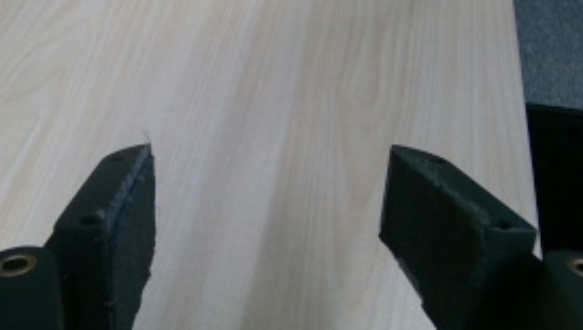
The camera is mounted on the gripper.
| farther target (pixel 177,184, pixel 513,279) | pixel 177,184 |
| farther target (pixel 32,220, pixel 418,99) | pixel 418,99 |
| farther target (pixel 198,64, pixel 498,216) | pixel 198,64 |
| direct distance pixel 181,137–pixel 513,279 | 166 mm |
